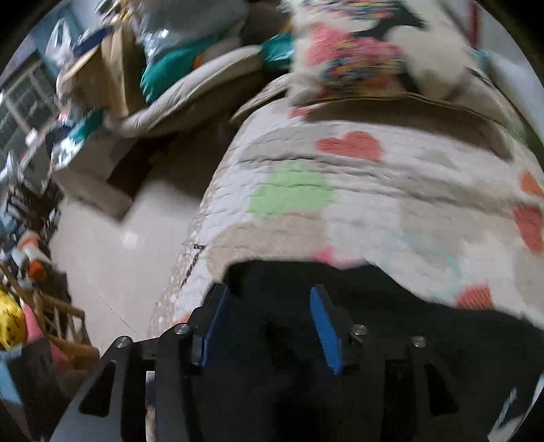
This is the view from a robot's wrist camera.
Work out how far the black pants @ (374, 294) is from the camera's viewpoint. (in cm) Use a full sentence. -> In camera coordinates, the black pants @ (374, 294) has a depth of 15 centimetres.
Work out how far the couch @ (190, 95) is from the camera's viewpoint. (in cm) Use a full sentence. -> In camera coordinates, the couch @ (190, 95) has a depth of 36 centimetres.
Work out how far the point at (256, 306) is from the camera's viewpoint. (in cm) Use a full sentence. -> In camera coordinates, the point at (256, 306) has a depth of 18 centimetres.
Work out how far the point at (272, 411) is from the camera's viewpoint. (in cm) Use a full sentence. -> In camera coordinates, the point at (272, 411) has a depth of 13 centimetres.
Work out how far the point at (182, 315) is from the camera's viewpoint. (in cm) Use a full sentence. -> In camera coordinates, the point at (182, 315) has a depth of 22 centimetres.
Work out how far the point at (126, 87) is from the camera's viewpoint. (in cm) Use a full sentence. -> In camera coordinates, the point at (126, 87) has a depth of 41 centimetres.
